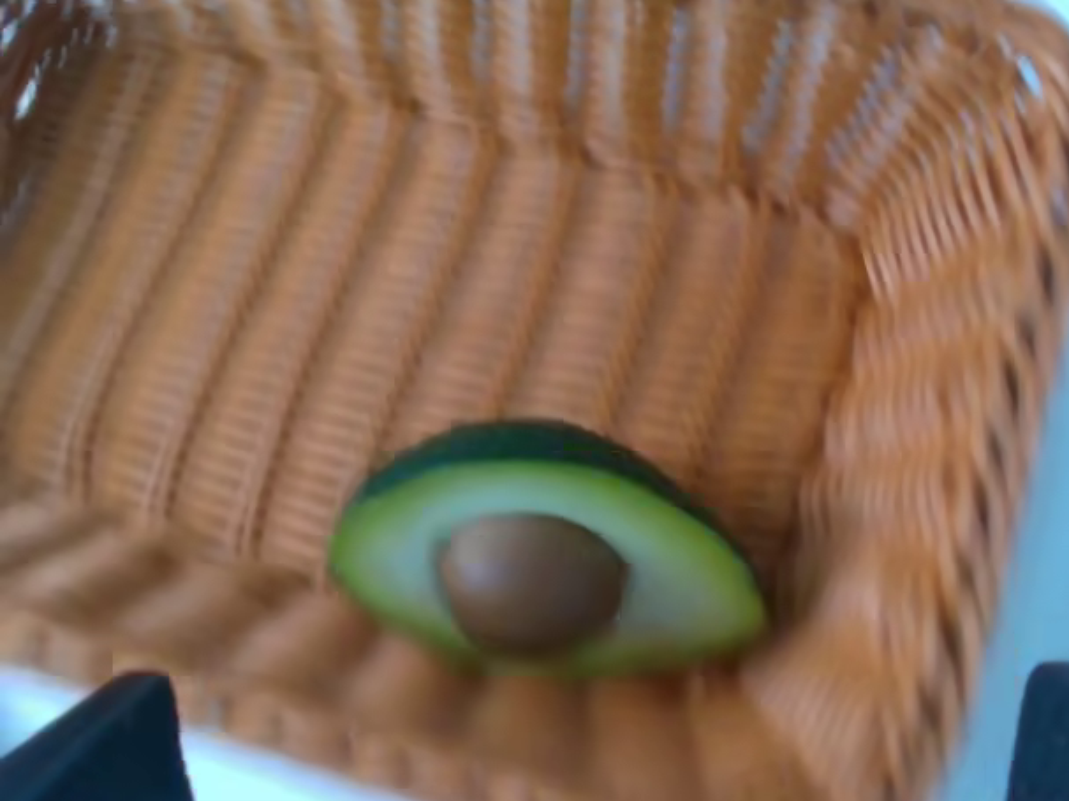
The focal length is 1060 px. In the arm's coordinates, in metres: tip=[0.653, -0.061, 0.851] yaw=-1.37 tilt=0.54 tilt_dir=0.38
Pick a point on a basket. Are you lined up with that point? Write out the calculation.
Basket: at (768, 242)
Spot straight below the gripper: (634, 640)
Gap right in the image: about 0.034 m
Gap up in the image: about 0.097 m
Image right, in the arm's axes = (cos(yaw), sin(yaw)) = (cos(-1.37), sin(-1.37)) = (0.199, -0.980)
Image up, in the arm's axes = (-sin(yaw), cos(yaw)) = (0.980, 0.199)
Move = gap right * image right + gap up * image up = 0.034 * (0.199, -0.980) + 0.097 * (0.980, 0.199) = (0.102, -0.014) m
New position = tip + move = (0.653, -0.061) + (0.102, -0.014) = (0.755, -0.075) m
Length of the move = sqrt(0.102^2 + (-0.014)^2) = 0.103 m
Lined up (within 0.02 m)? 0.103 >= 0.02, so no
